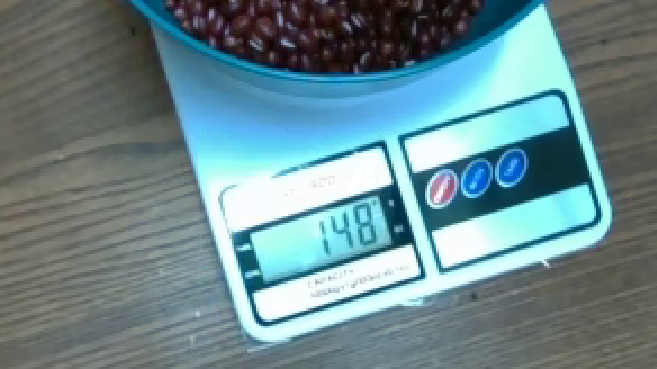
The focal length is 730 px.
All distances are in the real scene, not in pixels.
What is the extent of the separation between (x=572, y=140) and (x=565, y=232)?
3.6cm

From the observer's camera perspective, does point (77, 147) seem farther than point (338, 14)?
Yes

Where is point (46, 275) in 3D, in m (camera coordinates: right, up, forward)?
(-0.116, -0.037, 0.289)

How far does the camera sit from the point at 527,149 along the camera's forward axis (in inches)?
11.56

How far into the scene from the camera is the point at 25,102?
11.97 inches

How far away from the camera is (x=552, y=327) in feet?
0.98

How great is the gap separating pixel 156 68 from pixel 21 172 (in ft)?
0.23

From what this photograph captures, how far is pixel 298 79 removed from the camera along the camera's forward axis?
0.681ft

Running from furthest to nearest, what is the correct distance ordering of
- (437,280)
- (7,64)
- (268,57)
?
1. (7,64)
2. (437,280)
3. (268,57)

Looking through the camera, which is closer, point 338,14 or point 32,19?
point 338,14

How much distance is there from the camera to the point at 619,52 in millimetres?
325

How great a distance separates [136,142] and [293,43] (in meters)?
0.09

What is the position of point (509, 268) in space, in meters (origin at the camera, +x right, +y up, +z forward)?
(0.070, -0.033, 0.290)

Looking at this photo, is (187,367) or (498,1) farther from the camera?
(187,367)

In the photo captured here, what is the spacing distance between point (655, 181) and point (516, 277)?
0.07 meters

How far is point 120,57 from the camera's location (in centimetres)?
31.1

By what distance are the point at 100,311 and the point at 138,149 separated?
69 millimetres

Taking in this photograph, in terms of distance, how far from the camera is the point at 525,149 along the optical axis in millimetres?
293

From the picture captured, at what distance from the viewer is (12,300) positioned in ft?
0.94

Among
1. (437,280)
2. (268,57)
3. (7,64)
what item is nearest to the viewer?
(268,57)

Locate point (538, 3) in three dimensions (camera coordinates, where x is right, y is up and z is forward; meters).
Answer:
(0.058, 0.050, 0.213)

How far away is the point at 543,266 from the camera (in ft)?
0.99

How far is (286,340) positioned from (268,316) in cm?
1.9
